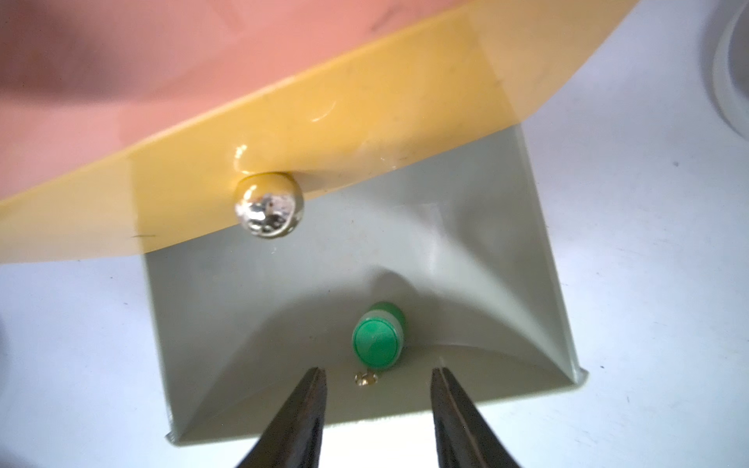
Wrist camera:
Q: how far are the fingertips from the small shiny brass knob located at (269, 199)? 70 millimeters
